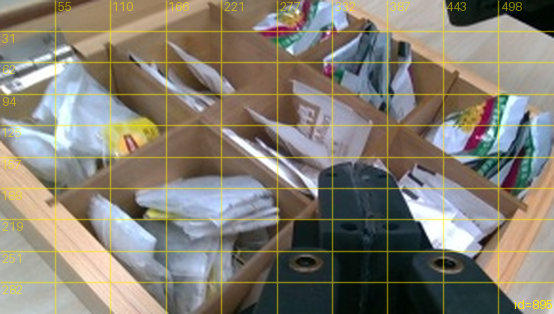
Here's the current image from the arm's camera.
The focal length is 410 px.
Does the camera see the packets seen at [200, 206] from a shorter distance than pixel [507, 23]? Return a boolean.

true

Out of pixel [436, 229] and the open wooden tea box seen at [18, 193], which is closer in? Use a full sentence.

Pixel [436, 229] and the open wooden tea box seen at [18, 193] differ in depth, and the closer of them is the open wooden tea box seen at [18, 193].

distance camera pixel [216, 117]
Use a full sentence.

As far as I can tell, pixel [216, 117] is 20.6 cm from the camera.

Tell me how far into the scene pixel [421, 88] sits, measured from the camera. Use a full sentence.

Measured from the camera, pixel [421, 88] is 25.9 cm away.

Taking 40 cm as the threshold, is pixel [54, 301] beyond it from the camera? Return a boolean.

false

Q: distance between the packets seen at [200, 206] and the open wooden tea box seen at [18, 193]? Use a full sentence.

The straight-line distance between the packets seen at [200, 206] and the open wooden tea box seen at [18, 193] is 6.8 cm.

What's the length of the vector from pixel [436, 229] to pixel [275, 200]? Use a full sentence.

The vector from pixel [436, 229] to pixel [275, 200] has a length of 8.0 cm.

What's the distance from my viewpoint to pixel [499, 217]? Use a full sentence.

The camera sees pixel [499, 217] at a depth of 18.4 cm.

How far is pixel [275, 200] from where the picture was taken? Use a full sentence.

The distance from the camera to pixel [275, 200] is 17.8 cm.

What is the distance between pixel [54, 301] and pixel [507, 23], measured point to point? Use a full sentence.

Pixel [54, 301] and pixel [507, 23] sit about 48.7 cm from each other.

